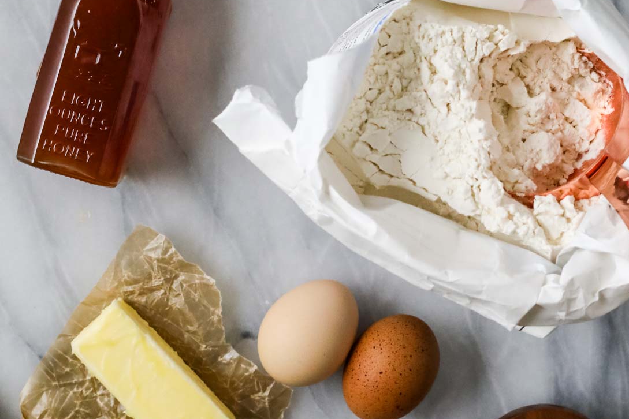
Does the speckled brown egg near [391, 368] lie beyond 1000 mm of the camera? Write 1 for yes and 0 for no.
0

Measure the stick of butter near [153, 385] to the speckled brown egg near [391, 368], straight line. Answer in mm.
118 mm

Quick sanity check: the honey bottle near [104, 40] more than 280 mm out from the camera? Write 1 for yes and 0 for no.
1

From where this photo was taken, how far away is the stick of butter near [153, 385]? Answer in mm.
568 mm

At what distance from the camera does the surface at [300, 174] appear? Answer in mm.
524 mm

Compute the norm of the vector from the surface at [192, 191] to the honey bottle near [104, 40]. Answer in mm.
93 mm

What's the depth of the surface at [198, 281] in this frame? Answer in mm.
586 mm

